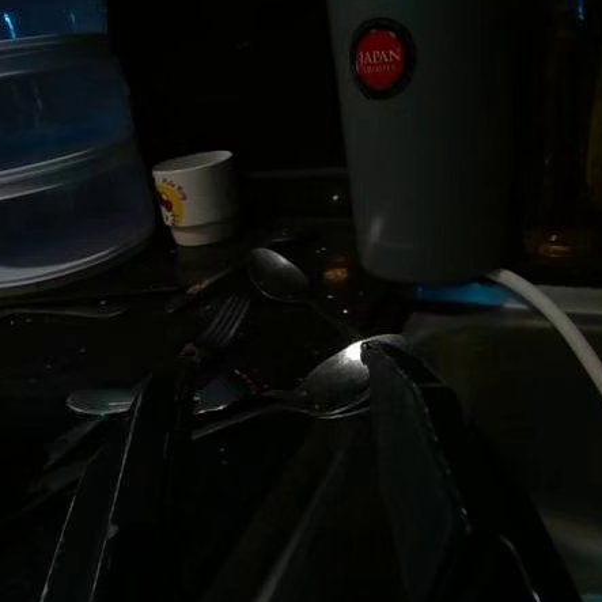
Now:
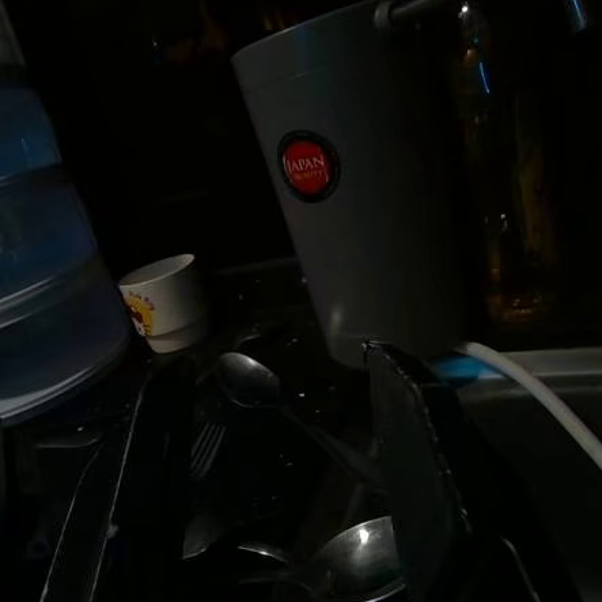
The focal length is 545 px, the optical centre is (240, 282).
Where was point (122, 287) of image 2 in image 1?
[156, 173]
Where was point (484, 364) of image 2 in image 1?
[513, 294]
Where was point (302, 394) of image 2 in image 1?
[330, 296]
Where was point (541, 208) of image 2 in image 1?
out of view
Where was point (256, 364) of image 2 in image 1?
[286, 263]
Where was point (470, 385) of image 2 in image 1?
[494, 312]
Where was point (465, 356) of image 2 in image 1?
[495, 284]
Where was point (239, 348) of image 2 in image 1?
[269, 247]
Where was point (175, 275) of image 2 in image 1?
[211, 167]
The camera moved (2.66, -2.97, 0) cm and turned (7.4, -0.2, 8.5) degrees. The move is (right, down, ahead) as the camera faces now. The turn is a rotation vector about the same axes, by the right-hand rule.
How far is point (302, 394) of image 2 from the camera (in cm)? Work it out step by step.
In image 1: (330, 296)
Lens distortion: small
Without the rotation = (330, 296) rotated by (-7.4, 0.2, -8.5) degrees = (339, 353)
Disparity in y = 353 − 394 = -41 px
Pixels from centre = 353 − 282 = 71 px
Depth = (focal length × move down − pixels from centre × move ahead) ÷ disparity = (545 × (-2.97) − 71 × 0) ÷ (-41) = (-1618.65 − 0) ÷ (-41) = -1618.65 ÷ (-41) = 39.5 cm
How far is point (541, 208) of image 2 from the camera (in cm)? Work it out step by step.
In image 1: out of view, so can't triangulate
Depth ≈ 37.2 cm
